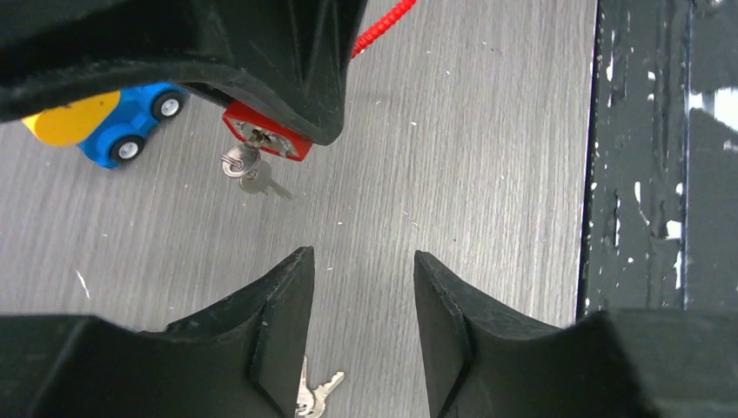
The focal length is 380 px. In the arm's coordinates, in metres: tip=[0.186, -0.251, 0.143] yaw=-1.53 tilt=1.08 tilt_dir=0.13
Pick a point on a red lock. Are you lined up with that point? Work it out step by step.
Red lock: at (285, 144)
Going straight down, the gripper lands at: (391, 270)
Gap right in the image: about -0.023 m
Gap up in the image: about 0.040 m
Image right, in the arm's axes = (cos(yaw), sin(yaw)) = (cos(-1.53), sin(-1.53)) = (0.041, -0.999)
Image up, in the arm's axes = (-sin(yaw), cos(yaw)) = (0.999, 0.041)
Move = gap right * image right + gap up * image up = -0.023 * (0.041, -0.999) + 0.040 * (0.999, 0.041) = (0.039, 0.025) m
New position = tip + move = (0.186, -0.251) + (0.039, 0.025) = (0.225, -0.226) m
Distance to move = sqrt(0.039^2 + 0.025^2) = 0.046 m
Lined up (within 0.02 m)? 0.046 >= 0.02, so no
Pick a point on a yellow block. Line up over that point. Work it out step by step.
Yellow block: at (65, 124)
Going straight down, the gripper lands at: (391, 270)
Gap right in the image: about -0.220 m
Gap up in the image: about 0.098 m
Image right, in the arm's axes = (cos(yaw), sin(yaw)) = (cos(-1.53), sin(-1.53)) = (0.041, -0.999)
Image up, in the arm's axes = (-sin(yaw), cos(yaw)) = (0.999, 0.041)
Move = gap right * image right + gap up * image up = -0.220 * (0.041, -0.999) + 0.098 * (0.999, 0.041) = (0.089, 0.224) m
New position = tip + move = (0.186, -0.251) + (0.089, 0.224) = (0.275, -0.027) m
Distance to move = sqrt(0.089^2 + 0.224^2) = 0.241 m
Lined up before the move (within 0.02 m)? 0.241 >= 0.02, so no
